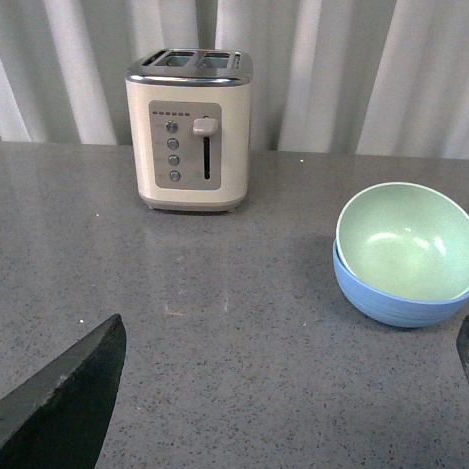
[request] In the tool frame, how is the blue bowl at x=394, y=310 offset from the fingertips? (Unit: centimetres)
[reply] 11.3 centimetres to the right, then 14.7 centimetres down, then 18.7 centimetres forward
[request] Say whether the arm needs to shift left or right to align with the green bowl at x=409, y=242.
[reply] Right
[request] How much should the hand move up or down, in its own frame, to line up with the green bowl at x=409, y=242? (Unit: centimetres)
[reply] 14.2 centimetres down
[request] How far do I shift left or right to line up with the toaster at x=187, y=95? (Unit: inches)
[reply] 3.1 inches to the left
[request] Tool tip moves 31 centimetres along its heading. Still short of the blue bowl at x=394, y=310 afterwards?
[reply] No
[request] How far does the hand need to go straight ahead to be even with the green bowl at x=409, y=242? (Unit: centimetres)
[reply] 29.5 centimetres
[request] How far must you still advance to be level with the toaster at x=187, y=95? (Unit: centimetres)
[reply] 39.5 centimetres
